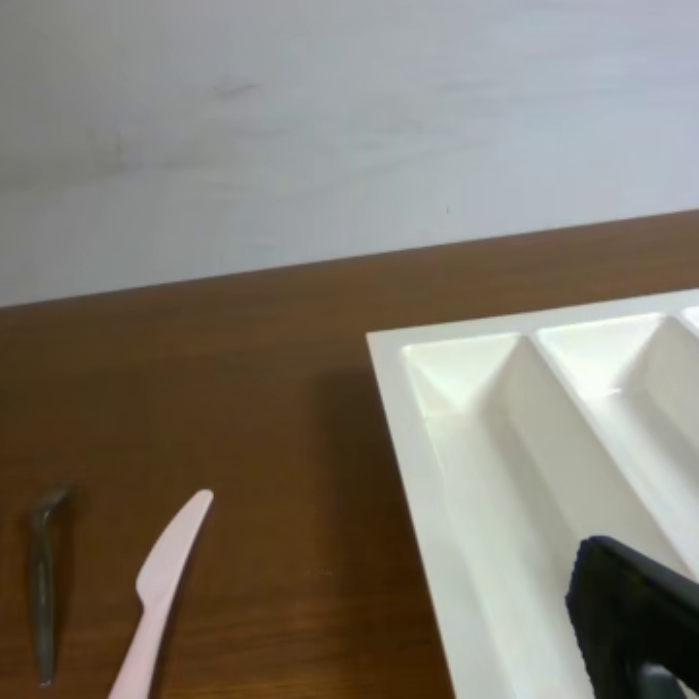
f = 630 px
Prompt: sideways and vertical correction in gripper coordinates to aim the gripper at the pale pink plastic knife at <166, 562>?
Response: Left 5.5 cm; down 16.3 cm

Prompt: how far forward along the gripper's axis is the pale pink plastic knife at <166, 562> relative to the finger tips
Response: 16.8 cm

